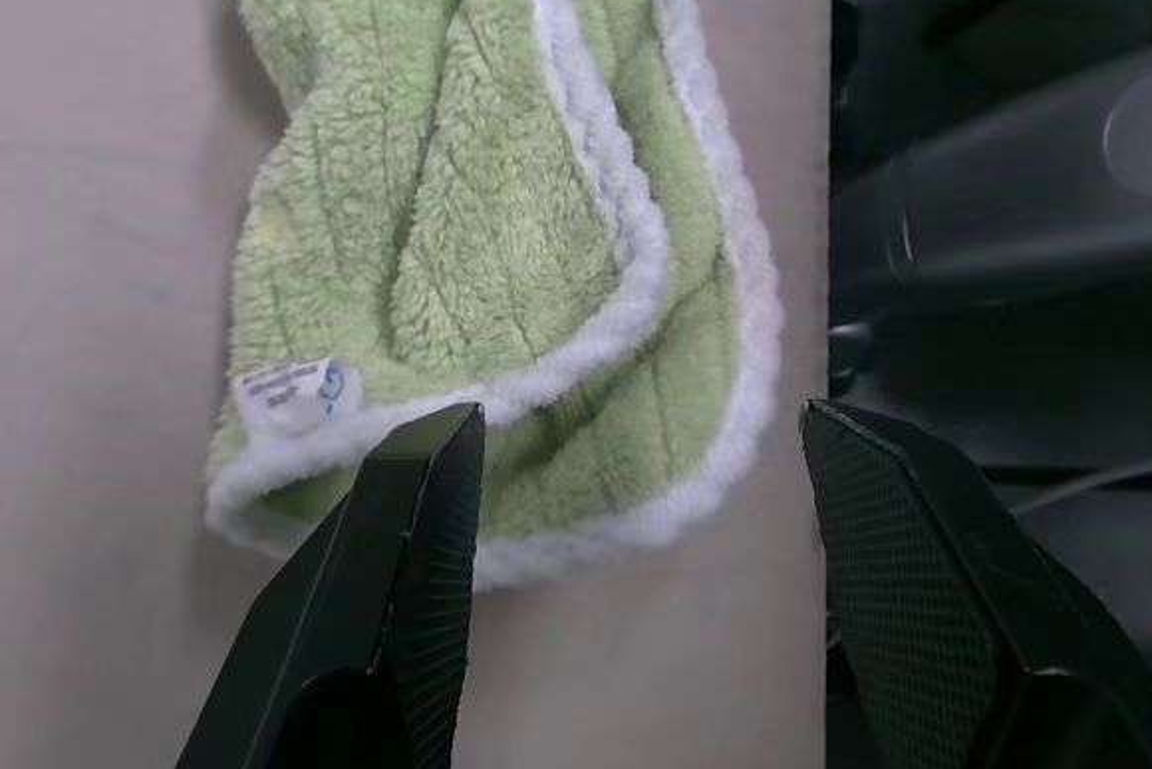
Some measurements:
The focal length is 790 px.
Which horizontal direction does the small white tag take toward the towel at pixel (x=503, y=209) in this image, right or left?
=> Right.
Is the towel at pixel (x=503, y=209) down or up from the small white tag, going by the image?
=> Up.
